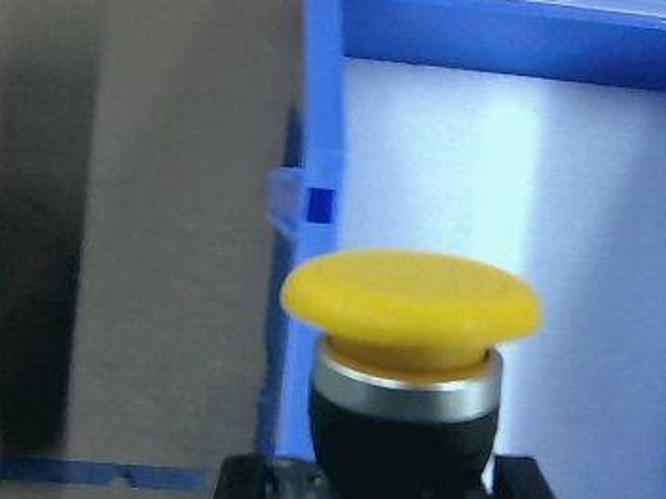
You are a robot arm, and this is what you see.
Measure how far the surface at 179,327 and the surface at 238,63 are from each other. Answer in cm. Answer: About 12.0 centimeters
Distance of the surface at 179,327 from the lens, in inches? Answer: About 15.5 inches
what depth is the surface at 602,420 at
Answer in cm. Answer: About 39.2 centimeters
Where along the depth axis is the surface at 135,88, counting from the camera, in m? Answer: About 0.380 meters
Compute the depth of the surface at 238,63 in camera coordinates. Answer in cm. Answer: About 38.6 centimeters
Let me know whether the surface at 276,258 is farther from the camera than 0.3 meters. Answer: Yes
